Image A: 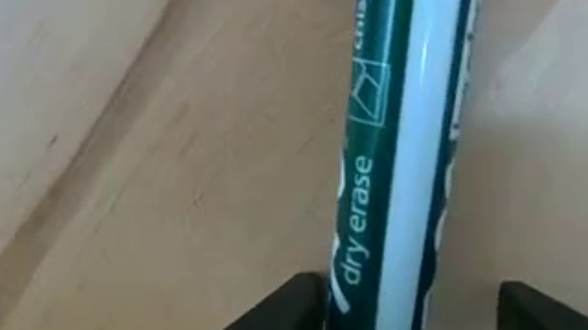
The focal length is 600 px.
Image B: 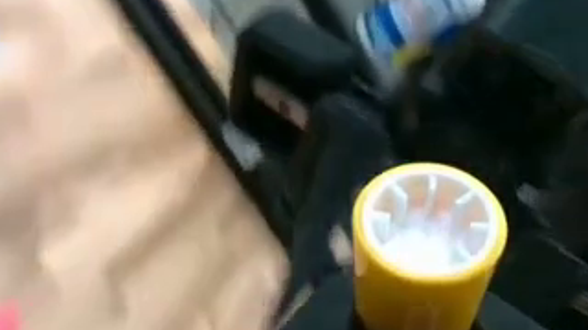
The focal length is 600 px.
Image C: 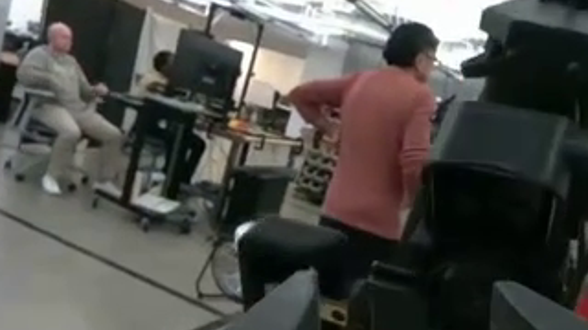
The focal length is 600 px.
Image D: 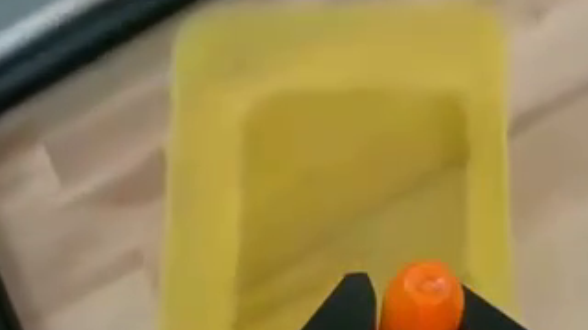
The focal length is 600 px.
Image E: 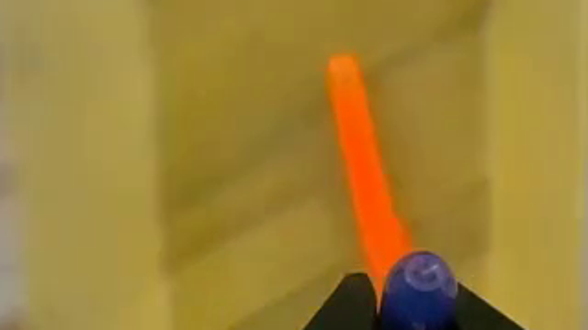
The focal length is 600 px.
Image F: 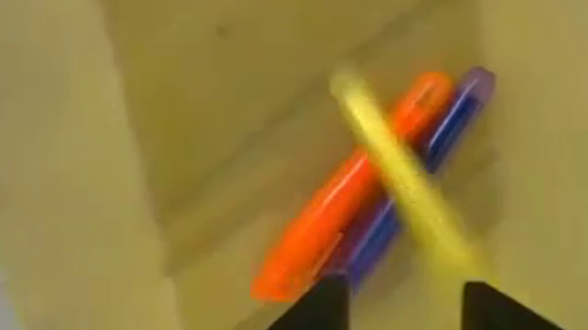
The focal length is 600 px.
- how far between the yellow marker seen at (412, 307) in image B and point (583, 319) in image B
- 0.163 m
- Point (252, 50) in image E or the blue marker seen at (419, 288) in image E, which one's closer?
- the blue marker seen at (419, 288) in image E
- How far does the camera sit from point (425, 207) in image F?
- 0.169 m
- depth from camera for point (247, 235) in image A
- 0.106 m
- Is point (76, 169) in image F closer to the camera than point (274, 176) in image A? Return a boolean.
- false
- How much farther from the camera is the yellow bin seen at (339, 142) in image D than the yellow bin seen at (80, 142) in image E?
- 0.080 m
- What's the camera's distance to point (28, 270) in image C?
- 3.290 m
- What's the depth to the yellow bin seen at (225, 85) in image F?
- 0.181 m
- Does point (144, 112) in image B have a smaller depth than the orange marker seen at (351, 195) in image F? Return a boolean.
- false
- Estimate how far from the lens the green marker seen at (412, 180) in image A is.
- 0.083 m
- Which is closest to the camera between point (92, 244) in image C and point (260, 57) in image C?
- point (92, 244) in image C
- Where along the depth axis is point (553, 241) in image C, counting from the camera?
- 0.197 m
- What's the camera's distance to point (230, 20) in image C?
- 5.309 m
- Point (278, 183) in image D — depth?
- 0.286 m
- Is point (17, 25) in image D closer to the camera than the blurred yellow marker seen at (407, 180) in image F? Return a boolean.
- false
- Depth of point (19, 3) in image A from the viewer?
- 0.100 m
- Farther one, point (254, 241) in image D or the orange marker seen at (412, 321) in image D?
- point (254, 241) in image D
